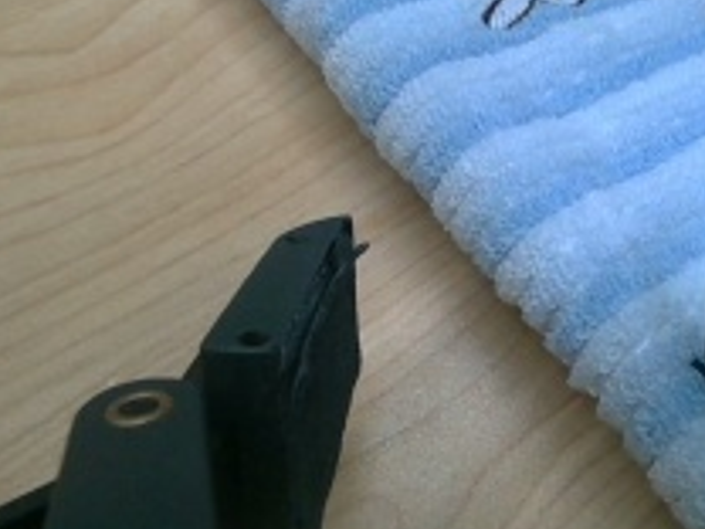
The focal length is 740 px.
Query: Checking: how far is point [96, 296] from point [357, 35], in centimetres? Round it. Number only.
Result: 7
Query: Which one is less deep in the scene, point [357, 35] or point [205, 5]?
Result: point [357, 35]
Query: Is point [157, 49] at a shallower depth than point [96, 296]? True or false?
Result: False
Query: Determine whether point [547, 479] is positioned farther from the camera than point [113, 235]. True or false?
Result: False
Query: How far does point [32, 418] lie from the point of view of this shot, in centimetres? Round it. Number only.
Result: 13
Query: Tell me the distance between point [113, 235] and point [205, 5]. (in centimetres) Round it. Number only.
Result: 6
